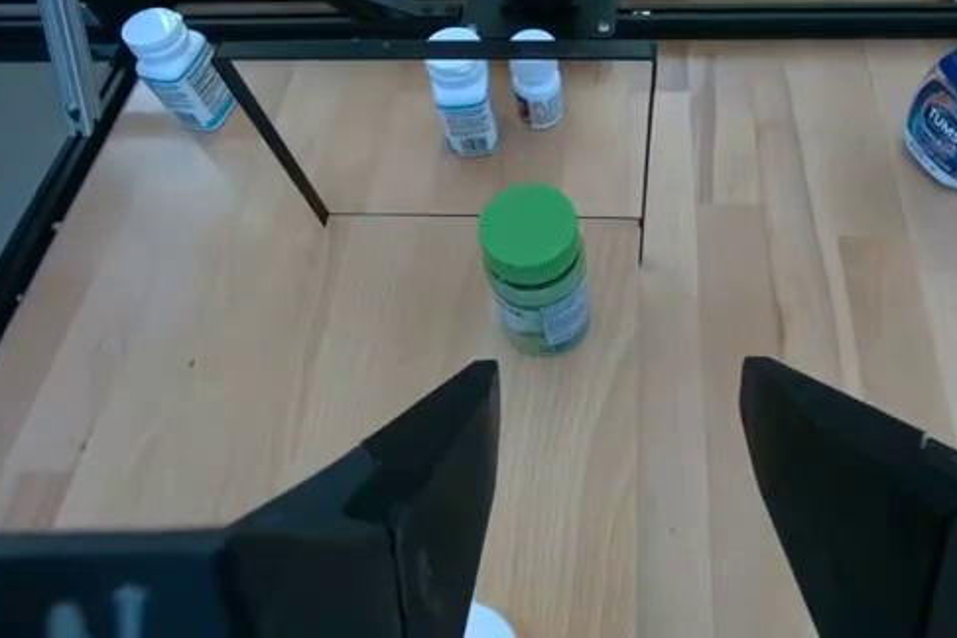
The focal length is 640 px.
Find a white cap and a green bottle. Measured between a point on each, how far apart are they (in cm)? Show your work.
White cap: at (152, 30), depth ≈ 45.4 cm
Green bottle: at (528, 223), depth ≈ 28.3 cm
Offset across the image ≈ 32.1 cm
Depth offset = 45.4 − 28.3 = 17.1 cm
Straight-line distance = √(offset across the image² + depth offset²) = √(32.1² + 17.1²) = 36.4 cm
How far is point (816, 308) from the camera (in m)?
0.408
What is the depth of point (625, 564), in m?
0.305
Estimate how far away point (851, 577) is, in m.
0.077
